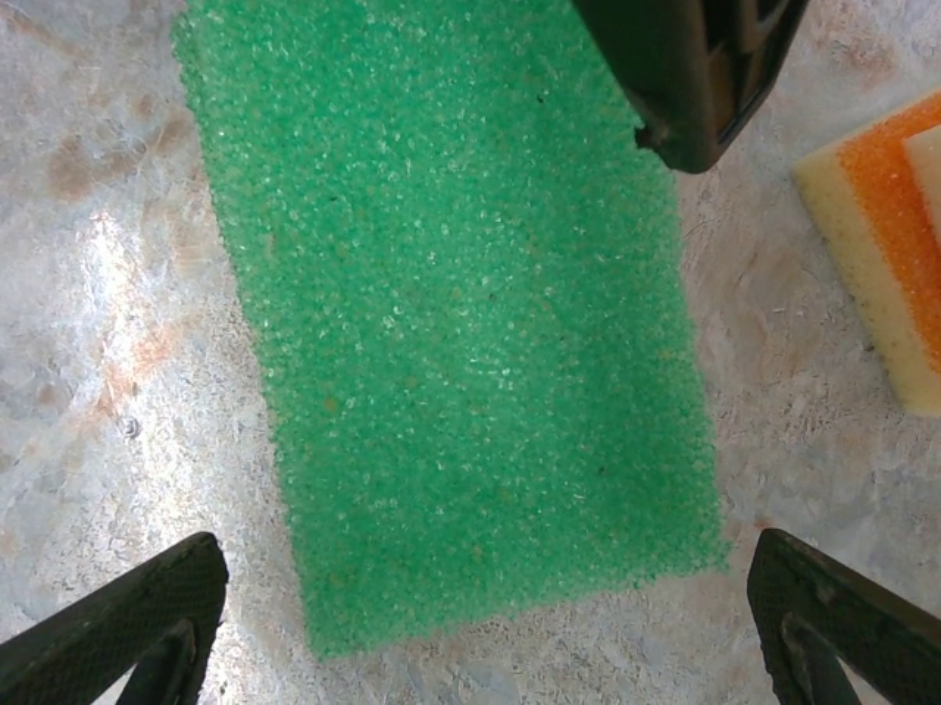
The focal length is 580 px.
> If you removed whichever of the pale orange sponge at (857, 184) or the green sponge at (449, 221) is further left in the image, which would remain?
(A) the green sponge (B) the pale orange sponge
B
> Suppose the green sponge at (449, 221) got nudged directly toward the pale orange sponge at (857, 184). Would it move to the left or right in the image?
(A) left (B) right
B
